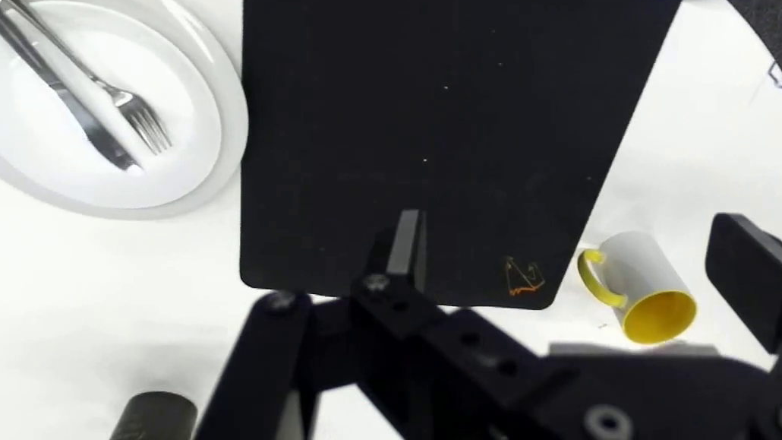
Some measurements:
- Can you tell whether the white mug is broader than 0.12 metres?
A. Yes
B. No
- B.
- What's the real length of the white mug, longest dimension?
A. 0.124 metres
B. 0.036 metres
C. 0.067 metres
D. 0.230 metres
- A.
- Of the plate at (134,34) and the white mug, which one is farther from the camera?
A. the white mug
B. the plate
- A.
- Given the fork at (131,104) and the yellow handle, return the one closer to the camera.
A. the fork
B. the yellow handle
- A.
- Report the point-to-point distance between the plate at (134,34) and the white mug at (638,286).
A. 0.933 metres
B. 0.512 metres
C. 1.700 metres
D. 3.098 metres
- B.
